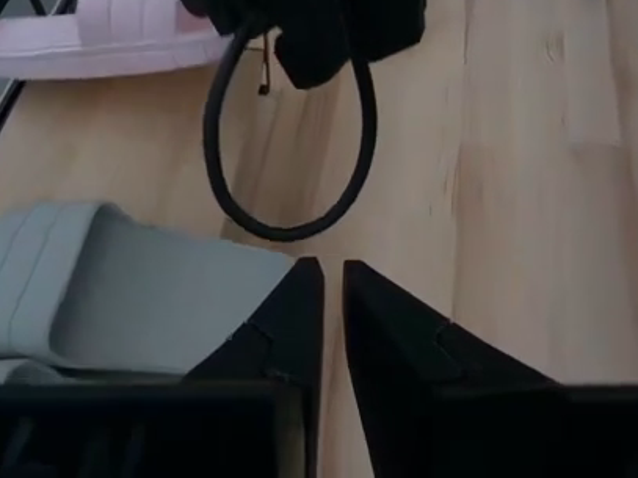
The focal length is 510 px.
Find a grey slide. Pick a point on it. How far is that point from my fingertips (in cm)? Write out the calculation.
Where the fingertips would meet: pixel (332, 289), depth ≈ 11.0 cm
Grey slide: pixel (60, 284), depth ≈ 27.9 cm
Forward = object depth - fingertip depth = 27.9 - 11.0 = 16.9 cm
Right of the fingertips ≈ -13.4 cm
Down from the fingertips ≈ 2.7 cm
Total distance = sqrt(forward^2 + right^2 + down^2) = sqrt(16.9^2 + (-13.4)^2 + 2.7^2) = 21.7 cm
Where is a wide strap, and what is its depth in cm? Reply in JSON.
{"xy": [11, 292], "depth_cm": 27.6}
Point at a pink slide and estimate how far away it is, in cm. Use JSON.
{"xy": [130, 33], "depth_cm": 37.4}
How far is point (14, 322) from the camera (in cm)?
27.0
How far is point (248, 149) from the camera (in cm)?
44.8
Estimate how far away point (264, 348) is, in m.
0.067
